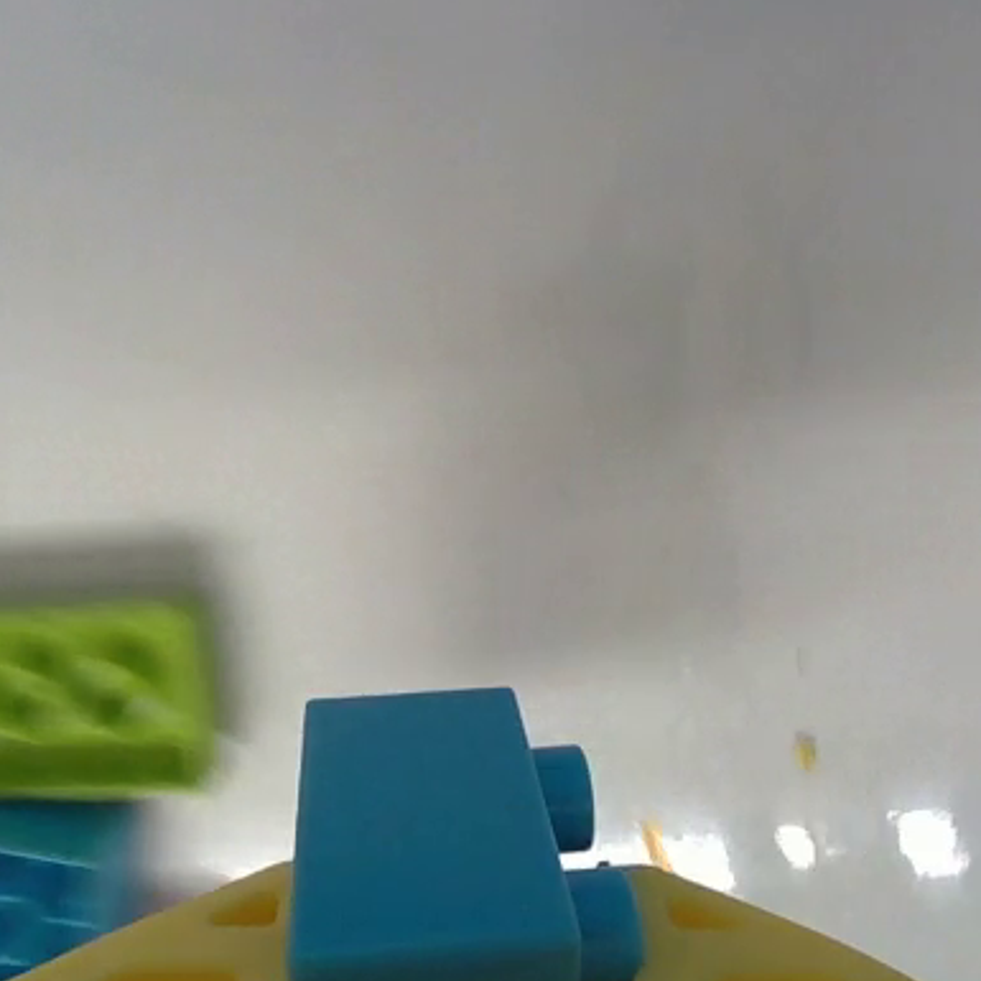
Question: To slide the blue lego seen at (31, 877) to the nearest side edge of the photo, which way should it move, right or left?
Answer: Left.

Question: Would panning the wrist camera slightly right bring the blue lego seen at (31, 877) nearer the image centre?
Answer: No.

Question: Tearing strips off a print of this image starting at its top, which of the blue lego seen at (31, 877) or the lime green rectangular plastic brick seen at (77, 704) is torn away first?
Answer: The lime green rectangular plastic brick.

